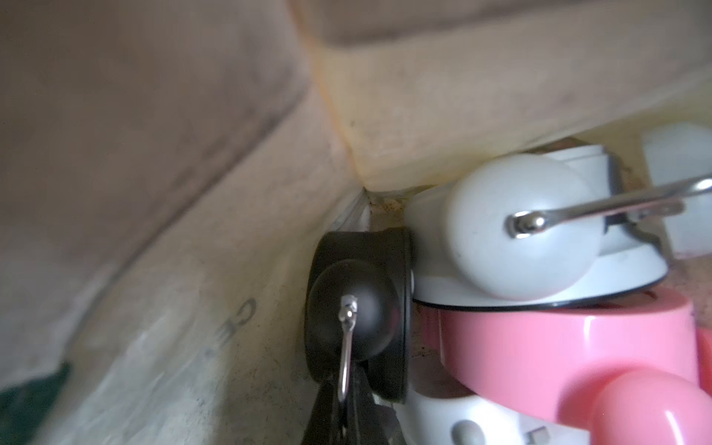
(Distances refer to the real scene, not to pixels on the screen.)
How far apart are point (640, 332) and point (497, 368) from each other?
42mm

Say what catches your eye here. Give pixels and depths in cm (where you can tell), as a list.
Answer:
- pink clock [558,347]: 8.3 cm
- white clock [519,230]: 7.7 cm
- black clock [358,308]

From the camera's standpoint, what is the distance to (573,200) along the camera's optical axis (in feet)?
0.235

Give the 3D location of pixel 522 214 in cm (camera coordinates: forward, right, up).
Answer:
(7.7, 5.4, 0.5)

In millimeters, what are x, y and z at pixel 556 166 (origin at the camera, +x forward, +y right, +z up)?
(74, 63, 18)

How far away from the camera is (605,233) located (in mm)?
77

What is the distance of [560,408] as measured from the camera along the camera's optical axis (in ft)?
0.282

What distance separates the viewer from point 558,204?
72 mm

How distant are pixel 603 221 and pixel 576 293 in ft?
0.080

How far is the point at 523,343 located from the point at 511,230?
0.039 metres

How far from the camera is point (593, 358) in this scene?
80mm

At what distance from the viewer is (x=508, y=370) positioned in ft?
0.292

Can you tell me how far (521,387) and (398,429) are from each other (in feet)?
0.253

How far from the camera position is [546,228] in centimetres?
7.3

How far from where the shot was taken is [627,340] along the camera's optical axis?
0.077 metres
